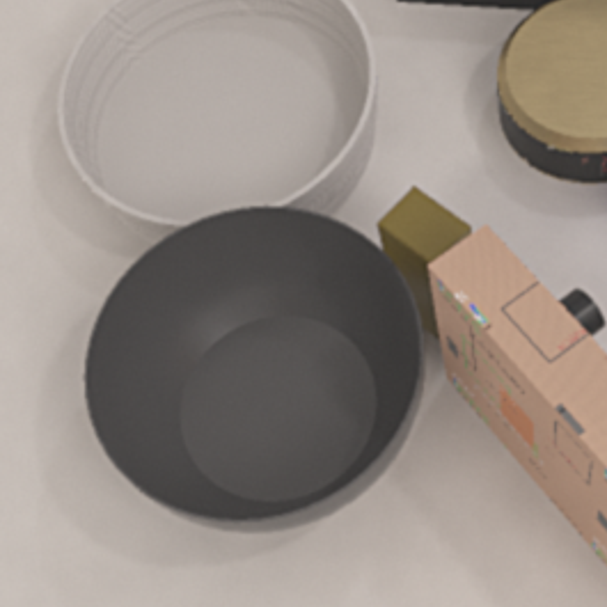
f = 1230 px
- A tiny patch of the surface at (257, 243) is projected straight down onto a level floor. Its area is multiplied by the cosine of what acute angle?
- 74°.
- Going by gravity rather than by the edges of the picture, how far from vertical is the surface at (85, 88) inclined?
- 7°.
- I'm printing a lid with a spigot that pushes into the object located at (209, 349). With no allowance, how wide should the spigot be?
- 0.13 meters.
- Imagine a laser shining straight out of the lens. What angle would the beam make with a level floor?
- 62°.
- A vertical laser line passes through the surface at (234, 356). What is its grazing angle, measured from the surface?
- 90°.
